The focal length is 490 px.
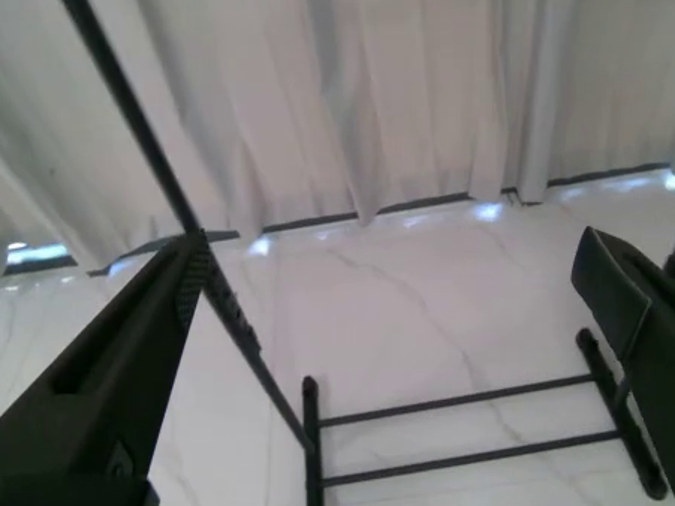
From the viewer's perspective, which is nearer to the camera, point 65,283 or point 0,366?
point 0,366

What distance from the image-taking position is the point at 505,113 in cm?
136.4

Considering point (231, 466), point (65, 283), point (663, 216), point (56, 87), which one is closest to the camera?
point (231, 466)

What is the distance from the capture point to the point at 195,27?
1.201 metres

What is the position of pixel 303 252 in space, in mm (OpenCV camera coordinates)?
(-108, -2, 1587)

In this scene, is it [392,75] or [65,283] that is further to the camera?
[65,283]

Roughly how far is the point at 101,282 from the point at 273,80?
891mm

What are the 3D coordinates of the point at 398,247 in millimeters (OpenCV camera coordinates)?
(196, -16, 1532)

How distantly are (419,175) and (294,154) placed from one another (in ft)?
1.342

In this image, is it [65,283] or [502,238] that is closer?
[502,238]

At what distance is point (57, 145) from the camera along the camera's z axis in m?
1.419

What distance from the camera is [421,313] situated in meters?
1.353

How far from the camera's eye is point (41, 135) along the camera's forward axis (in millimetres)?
1386

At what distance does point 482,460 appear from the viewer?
3.484ft

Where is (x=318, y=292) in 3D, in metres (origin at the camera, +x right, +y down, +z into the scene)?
(-0.055, 0.120, 1.466)

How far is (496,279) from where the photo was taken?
4.556 ft

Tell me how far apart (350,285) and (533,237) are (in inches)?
22.73

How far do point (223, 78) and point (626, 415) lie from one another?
127.6cm

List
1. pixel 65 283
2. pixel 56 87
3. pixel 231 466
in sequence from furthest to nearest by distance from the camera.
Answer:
pixel 65 283
pixel 56 87
pixel 231 466

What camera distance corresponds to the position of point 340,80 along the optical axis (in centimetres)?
132.1

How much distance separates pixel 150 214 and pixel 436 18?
108.2 centimetres

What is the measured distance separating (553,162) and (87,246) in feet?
4.991

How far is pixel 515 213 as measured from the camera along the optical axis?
5.076 ft
